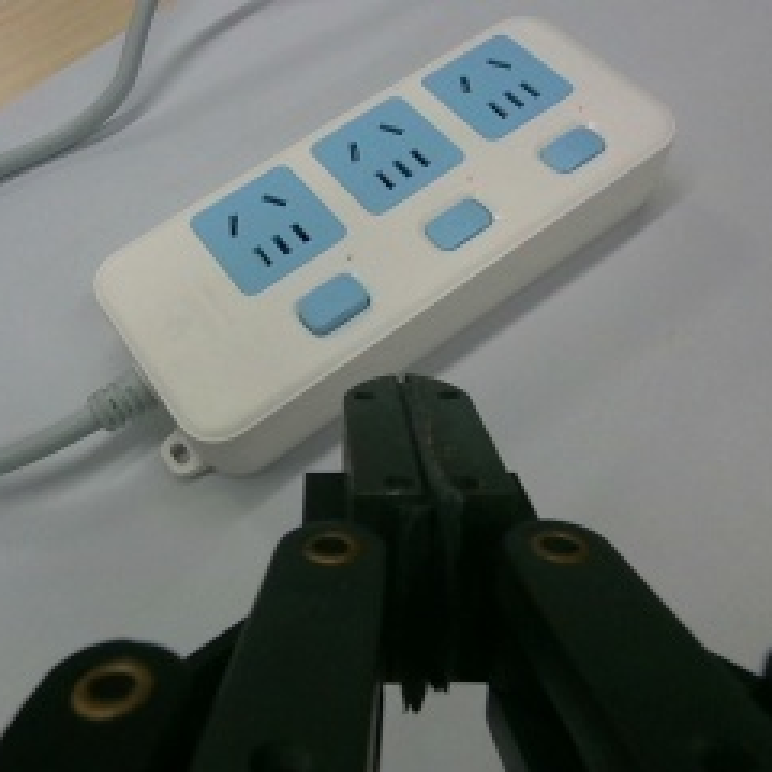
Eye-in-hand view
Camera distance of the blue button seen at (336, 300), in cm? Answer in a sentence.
The blue button seen at (336, 300) appears at a camera distance of 18.3 cm.

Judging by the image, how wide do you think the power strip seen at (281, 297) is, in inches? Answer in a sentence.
The power strip seen at (281, 297) is roughly 3.0 in across.

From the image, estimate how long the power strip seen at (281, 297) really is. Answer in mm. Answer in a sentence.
Judging from the image, the power strip seen at (281, 297) is about 167 mm long.

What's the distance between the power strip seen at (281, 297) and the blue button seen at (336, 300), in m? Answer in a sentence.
The actual distance between the power strip seen at (281, 297) and the blue button seen at (336, 300) is close to 0.015 m.

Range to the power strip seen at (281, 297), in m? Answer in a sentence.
The distance from the camera to the power strip seen at (281, 297) is 0.187 m.

